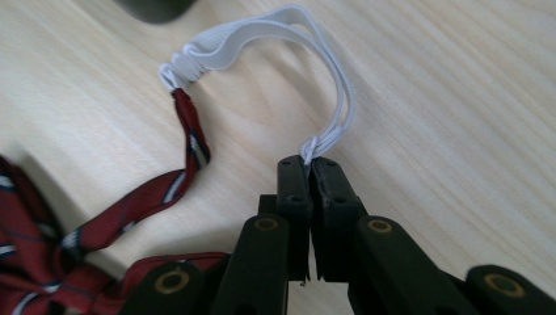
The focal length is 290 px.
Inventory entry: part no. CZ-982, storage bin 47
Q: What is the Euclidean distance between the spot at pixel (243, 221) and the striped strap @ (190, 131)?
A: 4.6 cm
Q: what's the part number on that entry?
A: CZ-982
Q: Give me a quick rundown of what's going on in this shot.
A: A black two-fingered gripper is holding the end of a white elastic loop over a light wood-grain surface. The loop is attached to dark red fabric with pale stripes, which lies at the lower left. Part of a dark object shows at the top edge.
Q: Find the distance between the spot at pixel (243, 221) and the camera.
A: 13.1 cm
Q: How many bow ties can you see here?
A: There is one bow tie.
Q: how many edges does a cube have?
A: 12 edges
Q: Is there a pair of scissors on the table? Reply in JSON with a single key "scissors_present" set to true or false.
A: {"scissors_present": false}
